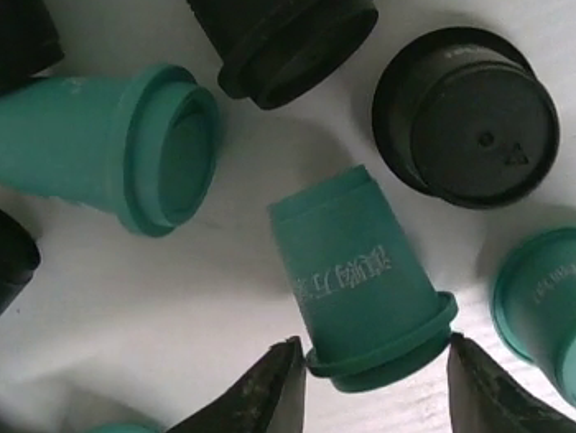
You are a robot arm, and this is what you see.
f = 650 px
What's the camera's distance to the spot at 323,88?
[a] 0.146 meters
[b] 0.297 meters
[a] 0.146 meters
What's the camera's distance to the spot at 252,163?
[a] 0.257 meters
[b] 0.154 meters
[b] 0.154 meters
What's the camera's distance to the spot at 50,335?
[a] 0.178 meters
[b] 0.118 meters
[a] 0.178 meters
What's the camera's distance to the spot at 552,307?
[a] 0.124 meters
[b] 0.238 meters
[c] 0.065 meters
[a] 0.124 meters
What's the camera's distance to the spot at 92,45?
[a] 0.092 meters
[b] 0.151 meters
[b] 0.151 meters
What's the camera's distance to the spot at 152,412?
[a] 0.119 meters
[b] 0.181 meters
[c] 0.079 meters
[b] 0.181 meters
